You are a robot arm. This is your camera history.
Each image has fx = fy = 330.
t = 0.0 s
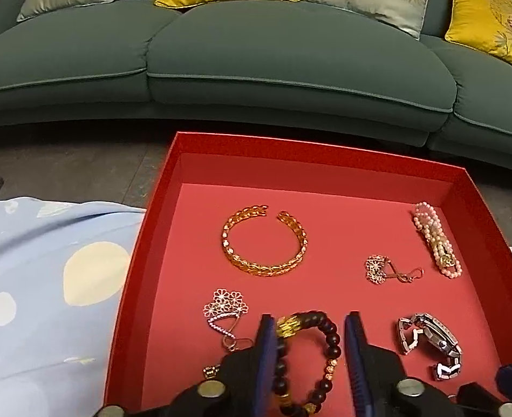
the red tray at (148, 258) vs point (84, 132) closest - The red tray at (148, 258).
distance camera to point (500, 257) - 7.4 inches.
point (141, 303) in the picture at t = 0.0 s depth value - 6.5 inches.
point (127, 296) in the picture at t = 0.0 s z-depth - 5.7 inches.
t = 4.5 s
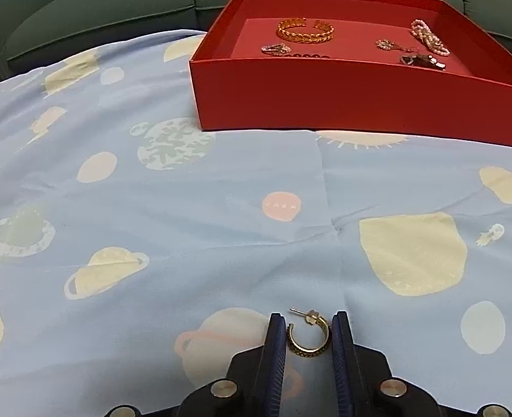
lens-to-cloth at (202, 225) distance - 6.2 inches.
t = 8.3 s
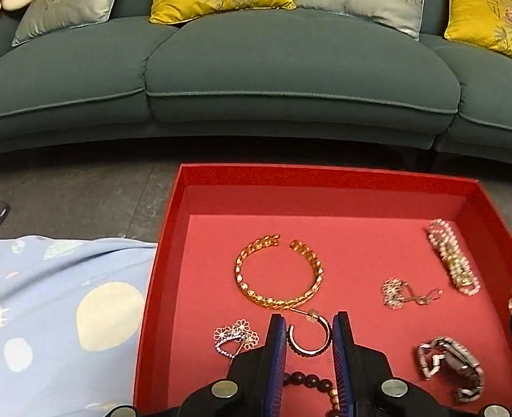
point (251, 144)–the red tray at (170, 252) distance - 33.6 inches.
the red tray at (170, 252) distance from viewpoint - 7.9 inches.
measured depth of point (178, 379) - 6.6 inches.
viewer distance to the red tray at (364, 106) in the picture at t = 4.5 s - 7.2 inches.
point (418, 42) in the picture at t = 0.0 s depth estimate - 29.9 inches.
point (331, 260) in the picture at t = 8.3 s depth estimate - 9.1 inches.
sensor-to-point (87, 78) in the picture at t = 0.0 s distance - 25.0 inches.
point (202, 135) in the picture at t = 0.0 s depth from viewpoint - 9.3 inches.
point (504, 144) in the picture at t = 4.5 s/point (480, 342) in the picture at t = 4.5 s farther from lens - Point (504, 144) in the picture at t = 4.5 s.
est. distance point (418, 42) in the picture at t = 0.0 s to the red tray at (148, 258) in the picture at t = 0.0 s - 35.5 inches.
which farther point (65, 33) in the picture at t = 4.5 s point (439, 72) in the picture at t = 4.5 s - Point (65, 33) in the picture at t = 4.5 s.
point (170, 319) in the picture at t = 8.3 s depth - 7.4 inches.
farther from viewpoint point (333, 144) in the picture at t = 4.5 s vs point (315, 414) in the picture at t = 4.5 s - Point (333, 144) in the picture at t = 4.5 s.
